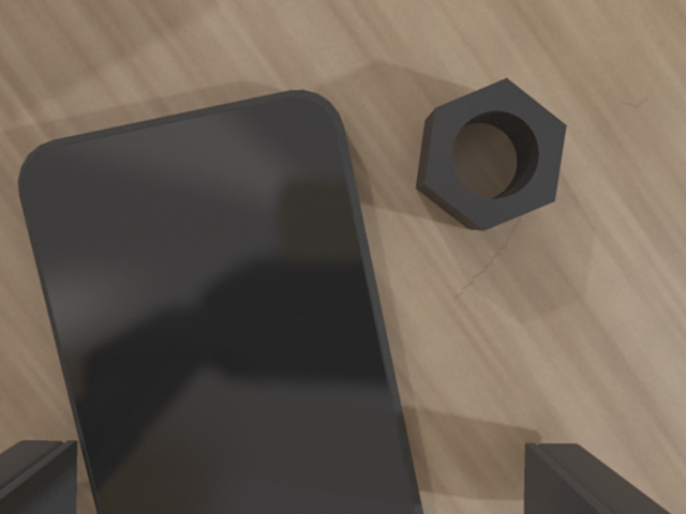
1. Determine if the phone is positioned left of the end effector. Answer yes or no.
yes
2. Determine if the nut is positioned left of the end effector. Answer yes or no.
no
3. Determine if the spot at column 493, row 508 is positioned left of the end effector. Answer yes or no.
no
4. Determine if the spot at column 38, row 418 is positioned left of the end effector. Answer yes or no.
yes
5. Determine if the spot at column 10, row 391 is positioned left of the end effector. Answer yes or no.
yes
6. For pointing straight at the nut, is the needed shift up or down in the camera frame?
up
